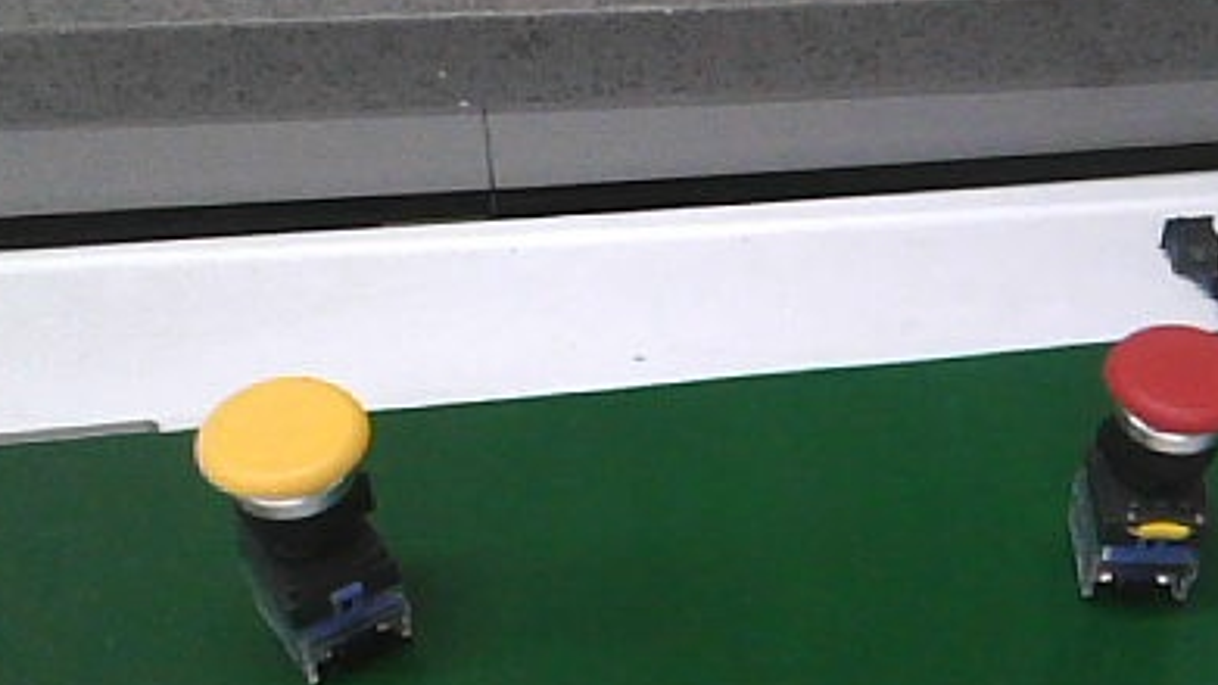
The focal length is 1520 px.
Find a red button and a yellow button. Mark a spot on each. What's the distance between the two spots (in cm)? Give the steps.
Red button: at (1185, 378), depth: about 37.5 cm
Yellow button: at (291, 434), depth: about 35.0 cm
Difference in the image plane: about 21.1 cm
Depth difference = 37.5 - 35.0 = 2.5 cm
Straight-line distance = sqrt(difference in the image plane^2 + depth difference^2) = sqrt(21.1^2 + 2.5^2) = 21.2 cm
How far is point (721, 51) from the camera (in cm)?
59.4
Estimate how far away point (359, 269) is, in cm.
61.1
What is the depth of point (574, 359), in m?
0.58
